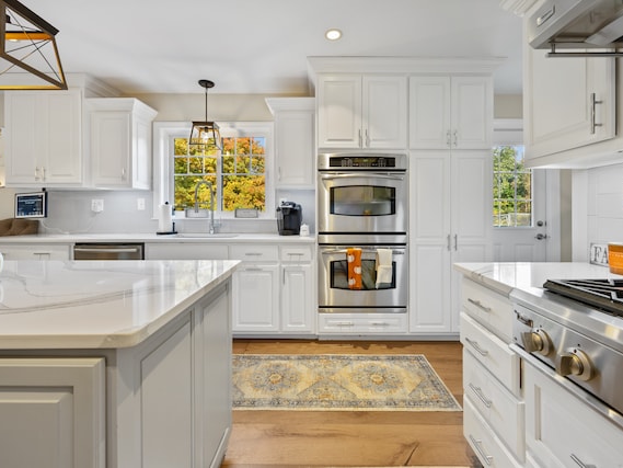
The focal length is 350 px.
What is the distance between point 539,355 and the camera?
1066 millimetres

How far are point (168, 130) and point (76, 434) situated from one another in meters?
3.79

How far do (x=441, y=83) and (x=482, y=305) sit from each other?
8.03 ft

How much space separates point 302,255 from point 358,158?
1018 mm

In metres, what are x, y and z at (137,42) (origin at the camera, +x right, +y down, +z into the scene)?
(-1.43, -1.57, 2.86)

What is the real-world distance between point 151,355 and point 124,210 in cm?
352

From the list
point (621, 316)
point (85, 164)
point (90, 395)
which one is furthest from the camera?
point (85, 164)

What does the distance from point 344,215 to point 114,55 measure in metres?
2.48

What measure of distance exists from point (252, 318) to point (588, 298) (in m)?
2.67

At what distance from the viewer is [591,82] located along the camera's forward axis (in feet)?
4.21

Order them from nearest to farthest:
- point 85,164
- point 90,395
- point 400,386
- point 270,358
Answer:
point 90,395 → point 400,386 → point 270,358 → point 85,164

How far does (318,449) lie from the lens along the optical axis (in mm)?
1761

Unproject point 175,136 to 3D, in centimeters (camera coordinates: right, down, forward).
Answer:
(-156, -112, 400)

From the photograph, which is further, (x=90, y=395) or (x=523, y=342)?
(x=523, y=342)

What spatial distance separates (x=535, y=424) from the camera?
1.10 m

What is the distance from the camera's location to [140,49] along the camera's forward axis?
2.99m

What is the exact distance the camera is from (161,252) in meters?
3.18

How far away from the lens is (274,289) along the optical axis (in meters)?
3.21

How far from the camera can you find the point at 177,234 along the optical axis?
377 centimetres

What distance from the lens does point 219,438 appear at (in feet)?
4.98

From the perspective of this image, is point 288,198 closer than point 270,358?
No

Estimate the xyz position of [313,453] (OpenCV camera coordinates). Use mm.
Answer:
(10, 1085, 1739)

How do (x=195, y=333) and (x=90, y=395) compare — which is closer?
(x=90, y=395)
